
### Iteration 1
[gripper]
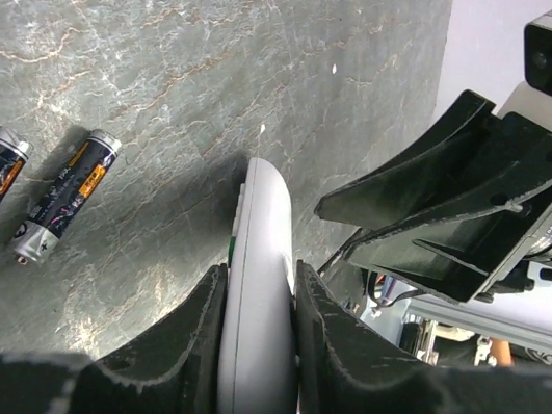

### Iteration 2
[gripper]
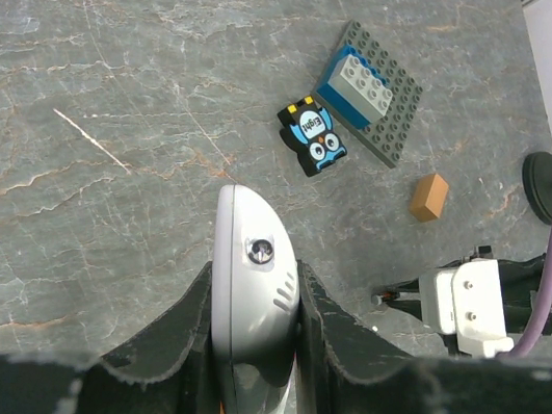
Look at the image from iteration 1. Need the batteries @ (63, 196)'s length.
Approx. 4.2 cm.

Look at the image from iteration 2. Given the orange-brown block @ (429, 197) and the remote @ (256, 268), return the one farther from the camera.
The orange-brown block.

